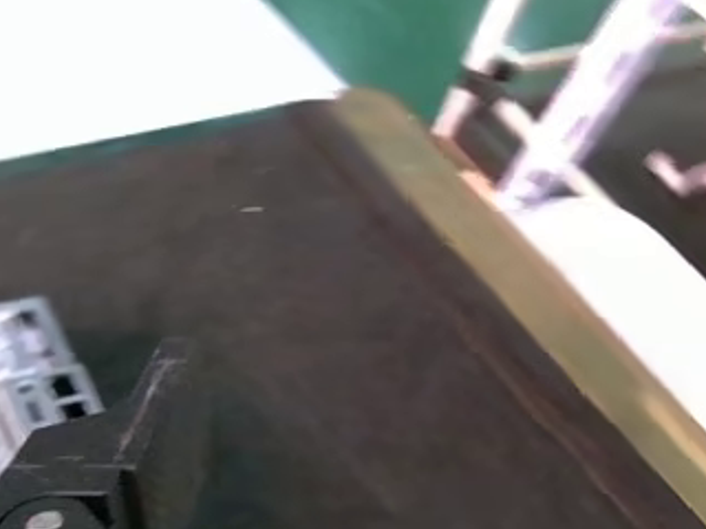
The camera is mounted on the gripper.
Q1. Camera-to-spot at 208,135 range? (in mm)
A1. 457 millimetres

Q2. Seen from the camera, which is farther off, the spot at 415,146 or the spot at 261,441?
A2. The spot at 415,146

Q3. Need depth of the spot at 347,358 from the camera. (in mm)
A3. 394 millimetres

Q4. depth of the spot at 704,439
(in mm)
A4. 410 millimetres

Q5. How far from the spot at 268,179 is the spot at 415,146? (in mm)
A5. 86 millimetres

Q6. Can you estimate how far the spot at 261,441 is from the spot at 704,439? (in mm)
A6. 198 millimetres

